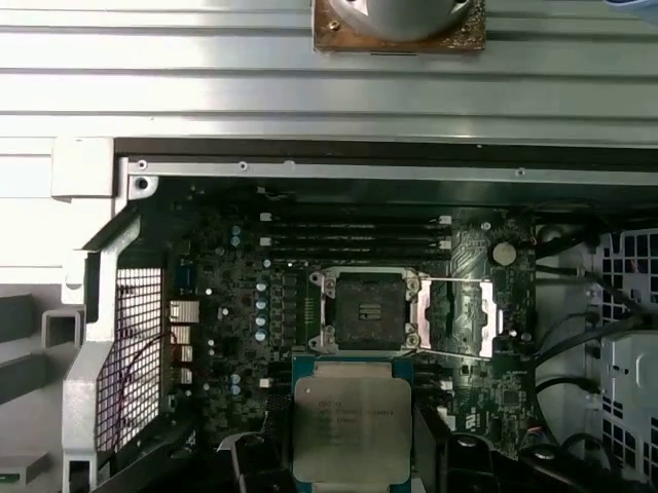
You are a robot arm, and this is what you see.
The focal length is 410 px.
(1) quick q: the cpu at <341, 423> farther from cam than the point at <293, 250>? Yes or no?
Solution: No
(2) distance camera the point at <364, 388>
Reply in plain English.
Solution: Maybe 14.8 centimetres.
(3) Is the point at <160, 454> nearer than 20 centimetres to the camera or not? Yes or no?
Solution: Yes
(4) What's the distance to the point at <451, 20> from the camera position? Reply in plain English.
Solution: Roughly 35.7 centimetres from the viewpoint.
